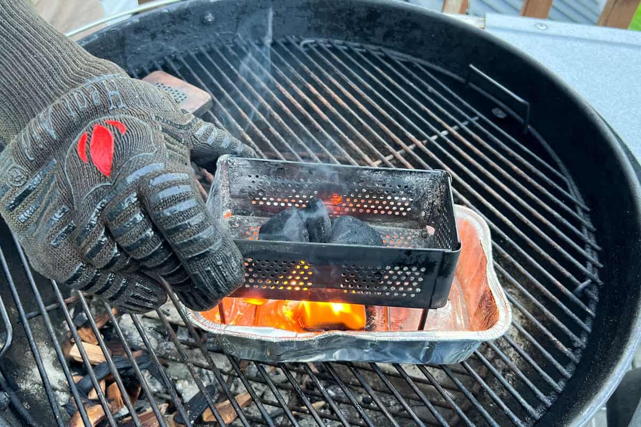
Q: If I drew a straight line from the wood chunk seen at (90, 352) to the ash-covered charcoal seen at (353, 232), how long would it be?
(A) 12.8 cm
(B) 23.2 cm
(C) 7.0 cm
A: (B)
